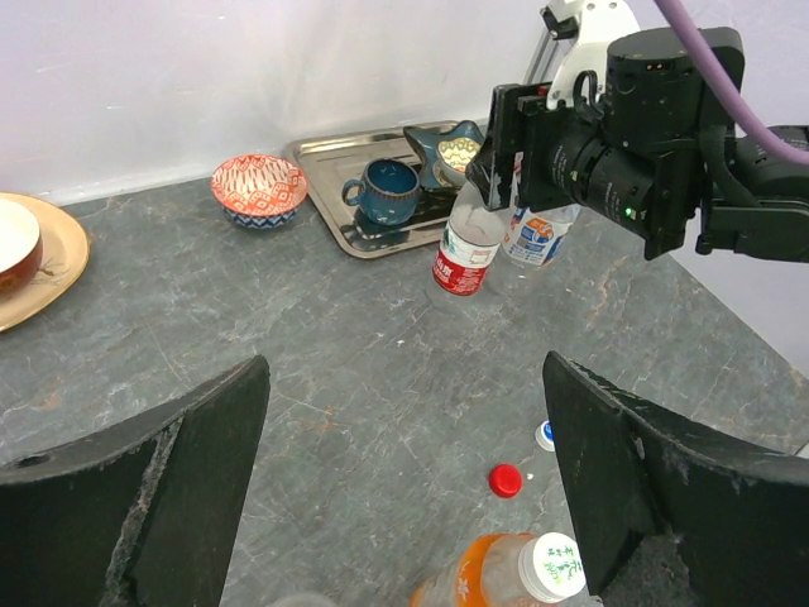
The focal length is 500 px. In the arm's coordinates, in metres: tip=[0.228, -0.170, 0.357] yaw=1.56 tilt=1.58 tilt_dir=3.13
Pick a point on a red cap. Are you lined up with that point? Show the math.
Red cap: at (503, 479)
Spot straight below the gripper: (328, 591)
Error right in the picture ≈ 0.164 m
Error up in the picture ≈ 0.103 m
Picture right, in the arm's axes = (cos(yaw), sin(yaw)) = (cos(1.56), sin(1.56)) = (0.011, 1.000)
Picture up, in the arm's axes = (-sin(yaw), cos(yaw)) = (-1.000, 0.011)
Move = error right × picture right + error up × picture up = 0.164 × (0.011, 1.000) + 0.103 × (-1.000, 0.011) = (-0.101, 0.165) m
Goal = tip + move = (0.228, -0.170) + (-0.101, 0.165) = (0.127, -0.005) m
Distance to move = √((-0.101)² + 0.165²) = 0.193 m
Lined up (within 0.02 m)? 0.193 ≥ 0.02, so no
